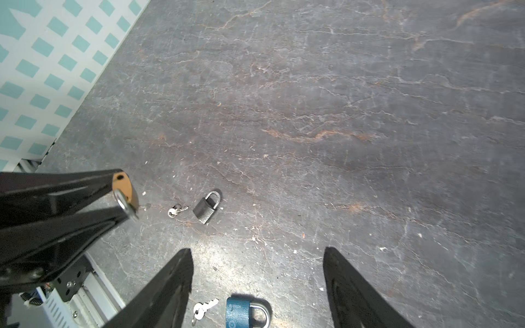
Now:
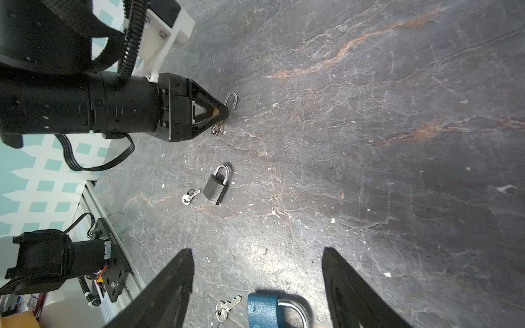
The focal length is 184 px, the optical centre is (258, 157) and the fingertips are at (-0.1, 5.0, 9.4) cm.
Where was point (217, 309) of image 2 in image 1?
[195, 309]
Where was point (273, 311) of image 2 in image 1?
[246, 311]
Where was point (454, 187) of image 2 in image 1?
[362, 243]
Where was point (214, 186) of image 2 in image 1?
[205, 208]
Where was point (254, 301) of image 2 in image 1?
[232, 304]
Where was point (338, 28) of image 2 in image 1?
[319, 118]
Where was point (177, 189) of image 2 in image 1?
[161, 200]
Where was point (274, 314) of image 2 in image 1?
[247, 313]
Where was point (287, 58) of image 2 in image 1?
[280, 122]
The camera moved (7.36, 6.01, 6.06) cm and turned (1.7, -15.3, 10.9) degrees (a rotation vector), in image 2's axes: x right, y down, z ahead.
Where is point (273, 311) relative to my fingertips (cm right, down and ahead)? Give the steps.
Match in image 1: (246, 311)
Lens distortion: small
Without the rotation = (246, 311) rotated by (-1.7, 15.3, -10.9) degrees = (328, 322)
Disparity in x = 328 - 273 = 55 px
Pixels from centre = 328 - 258 = 70 px
Depth = (focal length · move right - pixels from centre · move ahead) / disparity = (184 · 7.36 - 70 · 6.06) / 55 = (1354.24 - 424.2) / 55 = 930.04 / 55 = 16.9 cm
Right of the camera ≈ 1.5 cm
Down from the camera ≈ 13.3 cm
Offset = (right, down, depth) - fingertips = (1.5, 13.3, 16.9) - (-0.1, 5.0, 9.4) = (1.6, 8.3, 7.5) cm
Between the fingers? no
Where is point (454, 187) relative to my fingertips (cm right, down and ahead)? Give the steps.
Match in image 1: (362, 243)
Lens distortion: small, but non-square pixels can throw off triangulation
Depth ≈ 13.6 cm
Right of the camera = (x - centre x) · depth / focal length = (454 - 258) · 13.6 / 184 = 14.5 cm
Down from the camera = (y - centre y) · depth / focal length = (187 - 157) · 13.6 / 184 = 2.2 cm
Offset = (right, down, depth) - fingertips = (14.5, 2.2, 13.6) - (-0.1, 5.0, 9.4) = (14.6, -2.8, 4.2) cm
Between the fingers? no
